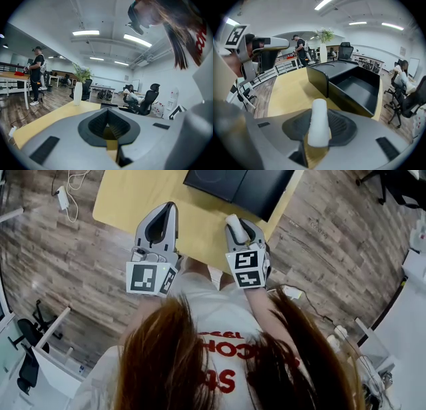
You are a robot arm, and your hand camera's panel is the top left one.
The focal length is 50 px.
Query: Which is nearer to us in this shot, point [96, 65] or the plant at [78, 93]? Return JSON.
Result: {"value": "plant at [78, 93]"}
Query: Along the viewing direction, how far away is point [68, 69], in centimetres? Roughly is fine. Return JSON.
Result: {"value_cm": 454}
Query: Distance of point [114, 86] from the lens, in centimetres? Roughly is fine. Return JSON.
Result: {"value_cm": 534}
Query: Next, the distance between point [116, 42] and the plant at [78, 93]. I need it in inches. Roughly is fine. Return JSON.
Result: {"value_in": 133}
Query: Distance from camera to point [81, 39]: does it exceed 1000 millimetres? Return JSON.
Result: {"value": true}
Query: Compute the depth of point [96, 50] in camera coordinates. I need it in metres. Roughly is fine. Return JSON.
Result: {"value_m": 3.65}
